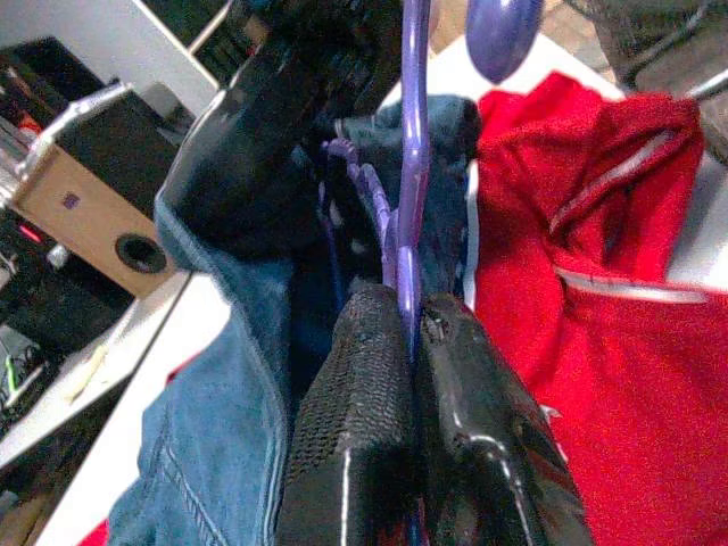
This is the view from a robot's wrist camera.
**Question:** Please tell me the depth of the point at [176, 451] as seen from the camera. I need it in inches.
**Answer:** 10.6in

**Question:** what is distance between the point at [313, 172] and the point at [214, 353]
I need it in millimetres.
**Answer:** 154mm

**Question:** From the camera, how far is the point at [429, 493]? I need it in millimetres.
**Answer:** 60mm

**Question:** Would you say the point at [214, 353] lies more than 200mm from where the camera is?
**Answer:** Yes

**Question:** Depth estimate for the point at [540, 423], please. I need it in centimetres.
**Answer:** 6.2cm

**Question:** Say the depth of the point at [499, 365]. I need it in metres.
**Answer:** 0.068m

